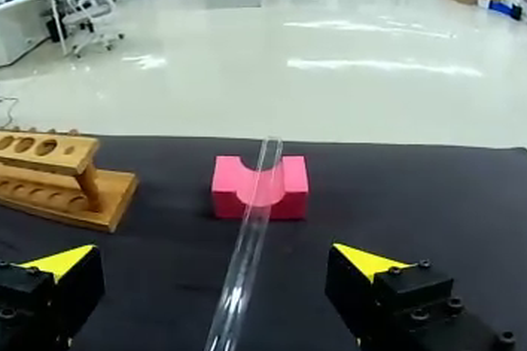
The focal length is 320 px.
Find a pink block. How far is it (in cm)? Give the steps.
Pixel: (234, 180)
Edge pixels: (212, 188), (307, 188)
Apparent size = 307 − 212 = 95 px
Actual size ≈ 7.8 cm
Distance = focal length × actual size / apparent size = 320 × 7.8 / 95 = 26.3 cm
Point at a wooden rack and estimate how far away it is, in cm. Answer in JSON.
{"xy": [23, 176], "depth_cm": 31.4}
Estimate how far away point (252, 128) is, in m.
1.73
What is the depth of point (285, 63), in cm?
234.3
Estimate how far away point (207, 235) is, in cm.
26.1
